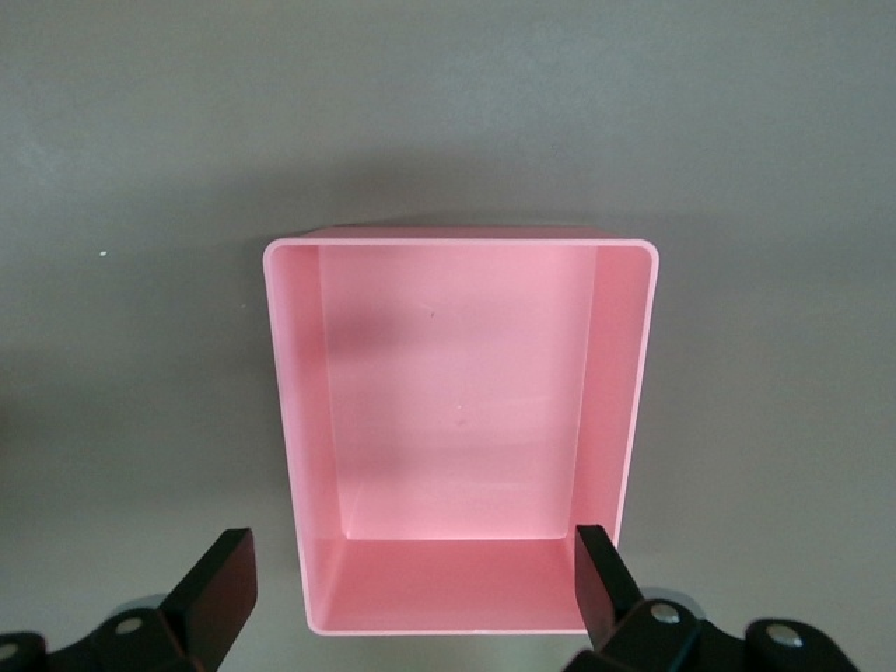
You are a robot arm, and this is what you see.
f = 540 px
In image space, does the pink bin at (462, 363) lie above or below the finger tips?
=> above
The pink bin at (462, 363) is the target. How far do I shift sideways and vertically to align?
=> right: 0.9in, up: 0.2in
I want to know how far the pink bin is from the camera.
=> roughly 17.9in
